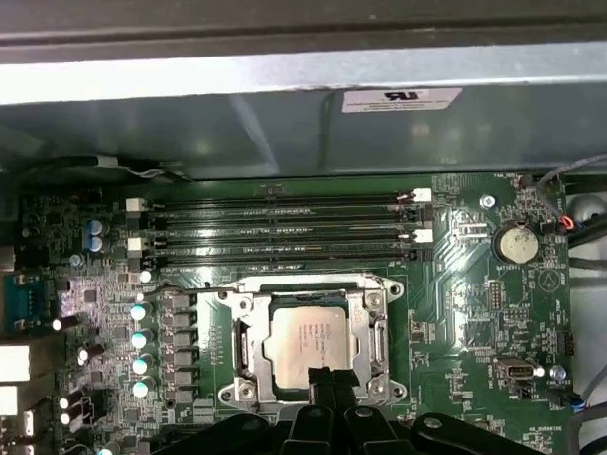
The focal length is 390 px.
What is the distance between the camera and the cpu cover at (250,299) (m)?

0.21m

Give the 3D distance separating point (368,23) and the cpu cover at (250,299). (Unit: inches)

7in

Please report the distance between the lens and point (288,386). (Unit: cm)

21cm

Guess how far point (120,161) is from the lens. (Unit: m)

0.18m

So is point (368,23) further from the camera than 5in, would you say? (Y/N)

N

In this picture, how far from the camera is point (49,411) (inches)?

8in

